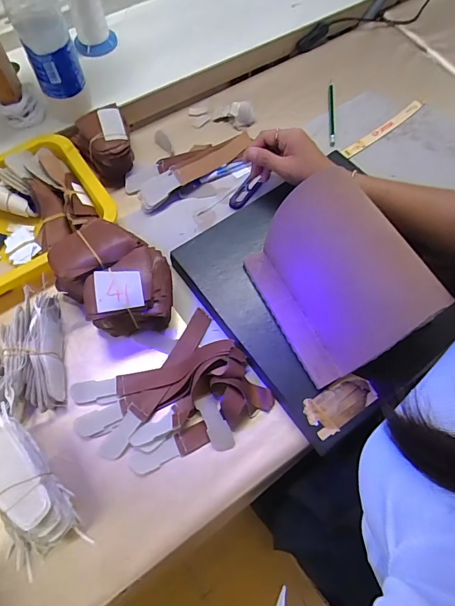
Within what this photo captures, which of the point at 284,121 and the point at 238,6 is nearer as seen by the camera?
the point at 284,121

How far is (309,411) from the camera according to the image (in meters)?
0.440

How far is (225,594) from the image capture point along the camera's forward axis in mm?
1010

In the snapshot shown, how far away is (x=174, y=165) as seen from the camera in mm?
571

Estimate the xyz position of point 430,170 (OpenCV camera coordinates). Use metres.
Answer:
(0.309, -0.203, 0.606)

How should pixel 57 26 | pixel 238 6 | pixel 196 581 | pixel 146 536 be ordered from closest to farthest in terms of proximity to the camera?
1. pixel 146 536
2. pixel 57 26
3. pixel 238 6
4. pixel 196 581

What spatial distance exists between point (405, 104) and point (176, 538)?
710 mm

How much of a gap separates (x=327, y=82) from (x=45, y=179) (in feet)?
1.602

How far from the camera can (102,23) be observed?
634 millimetres

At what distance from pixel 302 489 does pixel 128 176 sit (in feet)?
1.581

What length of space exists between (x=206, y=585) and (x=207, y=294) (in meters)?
0.892

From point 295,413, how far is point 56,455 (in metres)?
0.267

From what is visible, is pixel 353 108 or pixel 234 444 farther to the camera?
pixel 353 108

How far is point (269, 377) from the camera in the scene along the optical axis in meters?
0.458

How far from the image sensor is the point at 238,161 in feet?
1.964

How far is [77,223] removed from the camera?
0.522 m

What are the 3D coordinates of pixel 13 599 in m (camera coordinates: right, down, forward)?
(-0.209, 0.291, 0.389)

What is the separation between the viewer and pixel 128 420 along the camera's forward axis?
17.76 inches

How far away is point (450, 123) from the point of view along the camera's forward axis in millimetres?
636

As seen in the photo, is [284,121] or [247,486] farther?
[284,121]

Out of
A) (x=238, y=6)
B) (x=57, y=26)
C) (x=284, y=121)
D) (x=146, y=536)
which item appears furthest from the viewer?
(x=238, y=6)

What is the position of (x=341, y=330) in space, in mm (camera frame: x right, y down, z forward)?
(125, 30, 434)

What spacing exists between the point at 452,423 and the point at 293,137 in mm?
389
